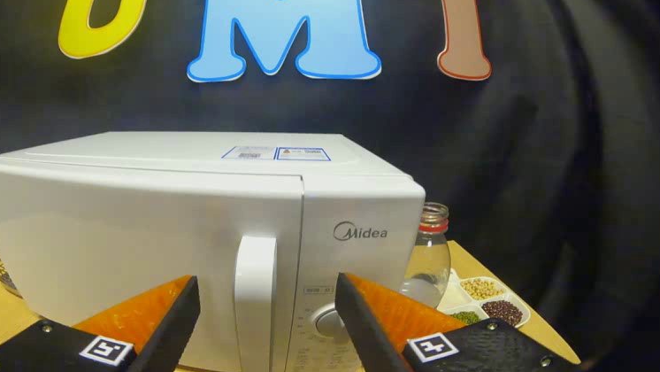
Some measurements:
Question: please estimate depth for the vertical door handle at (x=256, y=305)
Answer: ~13.8 centimeters

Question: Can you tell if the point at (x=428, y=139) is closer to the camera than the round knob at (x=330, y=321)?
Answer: no

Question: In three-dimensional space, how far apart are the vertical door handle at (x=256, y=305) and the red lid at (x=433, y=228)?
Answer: ~13.0 centimeters

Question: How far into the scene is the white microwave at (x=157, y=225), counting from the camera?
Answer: ~13.9 centimeters

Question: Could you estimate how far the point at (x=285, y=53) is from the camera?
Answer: ~45.0 centimeters

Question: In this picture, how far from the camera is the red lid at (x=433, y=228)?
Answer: ~19.6 centimeters

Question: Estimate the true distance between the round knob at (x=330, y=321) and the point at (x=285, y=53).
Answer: ~46.3 centimeters

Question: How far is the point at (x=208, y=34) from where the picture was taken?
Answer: ~42.6 centimeters

